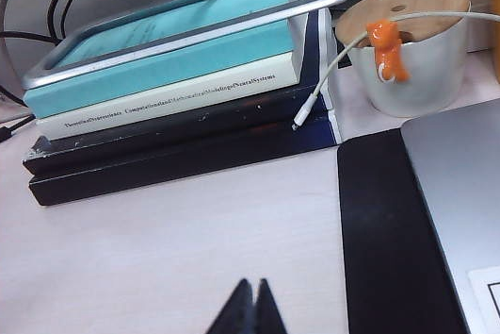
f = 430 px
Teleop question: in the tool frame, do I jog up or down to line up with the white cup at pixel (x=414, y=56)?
Down.
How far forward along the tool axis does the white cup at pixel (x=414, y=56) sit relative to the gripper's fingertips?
Approximately 9.3 in.
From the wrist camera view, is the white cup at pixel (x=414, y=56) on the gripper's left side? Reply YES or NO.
NO
